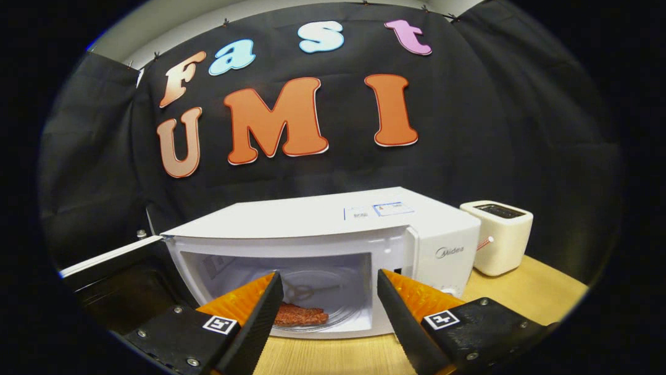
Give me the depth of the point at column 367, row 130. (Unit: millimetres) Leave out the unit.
610
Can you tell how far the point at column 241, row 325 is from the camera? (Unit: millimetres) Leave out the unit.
67
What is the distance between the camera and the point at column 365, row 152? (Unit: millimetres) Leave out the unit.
617
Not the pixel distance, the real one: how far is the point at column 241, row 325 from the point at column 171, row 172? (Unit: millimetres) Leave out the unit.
827
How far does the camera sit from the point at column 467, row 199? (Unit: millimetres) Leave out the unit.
630
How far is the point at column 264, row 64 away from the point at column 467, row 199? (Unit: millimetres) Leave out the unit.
977
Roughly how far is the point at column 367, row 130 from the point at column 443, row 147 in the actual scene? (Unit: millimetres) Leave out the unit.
287
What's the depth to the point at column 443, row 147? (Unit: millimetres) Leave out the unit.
614
